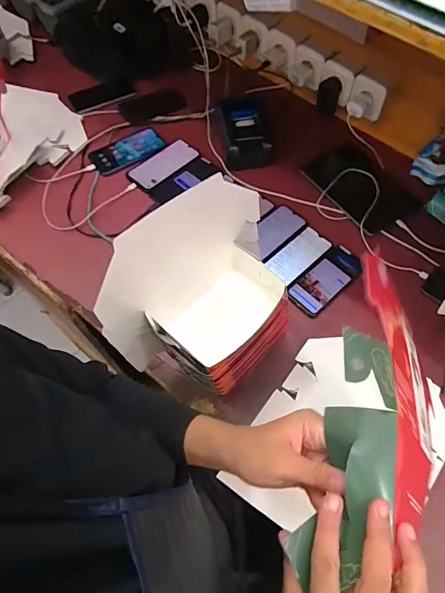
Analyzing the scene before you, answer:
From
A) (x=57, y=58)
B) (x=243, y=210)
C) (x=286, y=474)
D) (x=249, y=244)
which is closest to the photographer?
(x=286, y=474)

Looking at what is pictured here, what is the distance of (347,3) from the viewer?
17.72 inches

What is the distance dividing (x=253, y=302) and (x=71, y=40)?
39.47 inches

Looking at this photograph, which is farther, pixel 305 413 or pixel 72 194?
pixel 72 194

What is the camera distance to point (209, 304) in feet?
2.488

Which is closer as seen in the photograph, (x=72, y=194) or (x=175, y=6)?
(x=72, y=194)

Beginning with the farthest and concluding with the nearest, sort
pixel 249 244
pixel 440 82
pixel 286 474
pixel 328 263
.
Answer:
pixel 440 82 > pixel 328 263 > pixel 249 244 > pixel 286 474

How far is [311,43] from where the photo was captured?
1005 mm

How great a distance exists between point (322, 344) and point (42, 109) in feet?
2.985

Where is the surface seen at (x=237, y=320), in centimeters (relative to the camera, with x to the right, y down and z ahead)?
(3.8, 5.5, 77.6)

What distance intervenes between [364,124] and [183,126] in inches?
17.96

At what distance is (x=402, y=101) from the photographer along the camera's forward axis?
36.46 inches

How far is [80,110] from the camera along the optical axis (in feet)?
3.518

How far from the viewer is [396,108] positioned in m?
0.942

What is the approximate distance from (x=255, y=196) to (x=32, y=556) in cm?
49.5

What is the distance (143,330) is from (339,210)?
52.6 centimetres

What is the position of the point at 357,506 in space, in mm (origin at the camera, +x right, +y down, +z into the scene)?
(97, 150, 244)

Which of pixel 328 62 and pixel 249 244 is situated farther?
pixel 328 62

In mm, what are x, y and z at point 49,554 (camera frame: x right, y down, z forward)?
(-84, 128, 185)

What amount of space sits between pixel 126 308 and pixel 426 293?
1.963 ft

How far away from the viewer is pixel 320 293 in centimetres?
73.2

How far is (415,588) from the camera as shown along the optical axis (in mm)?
205

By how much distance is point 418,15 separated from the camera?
42.2 centimetres
